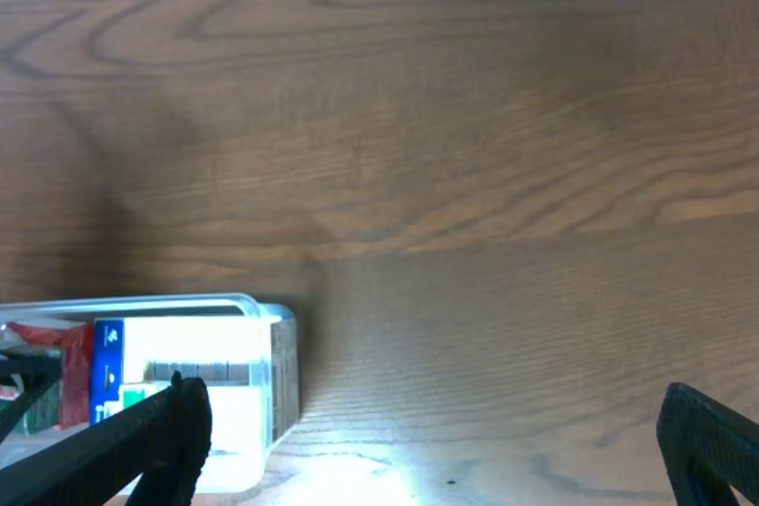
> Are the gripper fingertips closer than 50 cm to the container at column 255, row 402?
yes
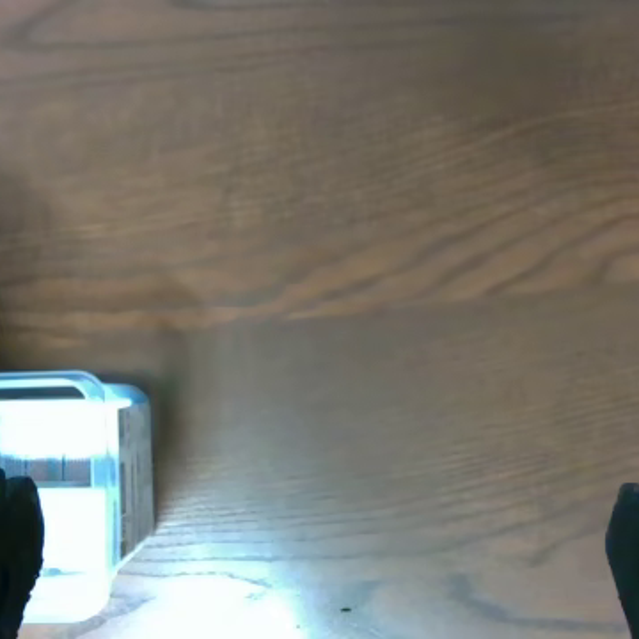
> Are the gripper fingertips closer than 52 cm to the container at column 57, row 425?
yes
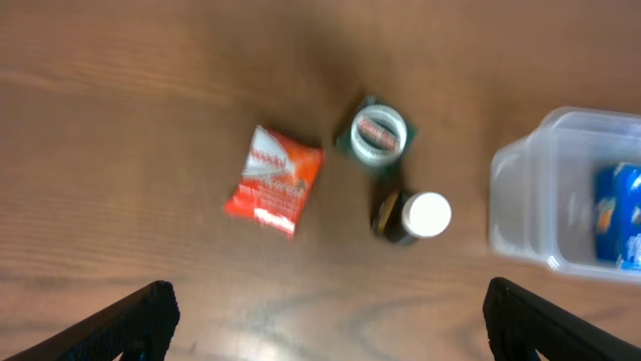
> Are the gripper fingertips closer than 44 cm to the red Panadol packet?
yes
